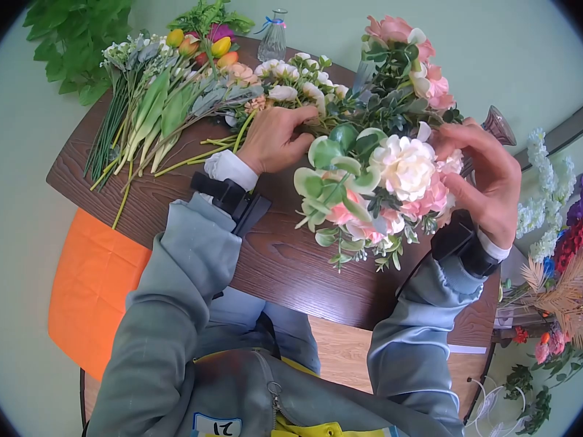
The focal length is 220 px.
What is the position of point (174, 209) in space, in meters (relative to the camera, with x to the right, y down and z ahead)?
(-0.138, -0.012, 0.239)

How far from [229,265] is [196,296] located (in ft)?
0.19

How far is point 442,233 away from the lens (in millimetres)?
218

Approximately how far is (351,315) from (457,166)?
26.5 cm

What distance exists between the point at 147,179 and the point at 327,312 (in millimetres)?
357

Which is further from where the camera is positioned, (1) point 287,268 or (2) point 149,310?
(1) point 287,268

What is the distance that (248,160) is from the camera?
25.4cm

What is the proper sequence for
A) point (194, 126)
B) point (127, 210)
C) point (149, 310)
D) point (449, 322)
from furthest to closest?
point (194, 126) → point (127, 210) → point (449, 322) → point (149, 310)

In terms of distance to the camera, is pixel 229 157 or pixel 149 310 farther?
pixel 229 157

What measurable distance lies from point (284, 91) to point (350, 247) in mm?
269

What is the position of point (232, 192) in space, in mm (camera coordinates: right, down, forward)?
(-69, -31, 255)

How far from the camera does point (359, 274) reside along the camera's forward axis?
13.38 inches

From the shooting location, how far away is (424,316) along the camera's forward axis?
236mm

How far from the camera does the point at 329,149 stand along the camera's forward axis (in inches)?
5.18

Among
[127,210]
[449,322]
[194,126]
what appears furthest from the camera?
[194,126]

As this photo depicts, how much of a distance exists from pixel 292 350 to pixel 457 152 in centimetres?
46.0

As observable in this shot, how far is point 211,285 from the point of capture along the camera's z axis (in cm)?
26.0

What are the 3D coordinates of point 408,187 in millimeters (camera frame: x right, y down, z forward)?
(70, -19, 120)

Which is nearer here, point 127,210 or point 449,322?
point 449,322

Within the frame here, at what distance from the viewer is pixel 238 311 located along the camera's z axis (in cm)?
43.5

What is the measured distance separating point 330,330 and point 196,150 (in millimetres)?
1020

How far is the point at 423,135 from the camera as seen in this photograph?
0.14 m

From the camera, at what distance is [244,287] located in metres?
0.30
